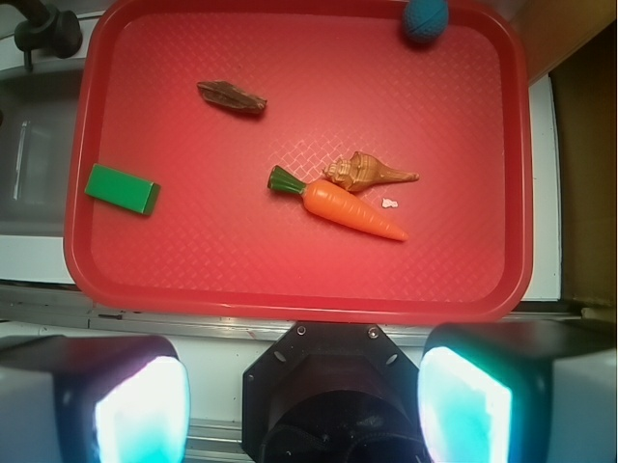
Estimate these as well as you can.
distance from camera to the point at (x=435, y=312)? Use a full sentence. The point at (x=435, y=312) sits 27.2 cm from the camera.
Does the photo show a blue ball? yep
I'd like the distance from the camera to the green rectangular block. Use a full sentence. The green rectangular block is at a depth of 28.6 cm.
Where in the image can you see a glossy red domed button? The camera can't see the glossy red domed button from here.
Distance from the toy carrot at pixel (x=344, y=207) to the point at (x=146, y=199)? Use a full sentence. The vector from the point at (x=146, y=199) to the toy carrot at pixel (x=344, y=207) has a length of 17.7 cm.
Tell me the distance from the viewpoint to the wood chip. Use a full sentence. The range from the camera to the wood chip is 29.0 cm.
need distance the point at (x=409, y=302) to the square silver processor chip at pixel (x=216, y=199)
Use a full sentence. I can't tell, because I don't see any square silver processor chip.
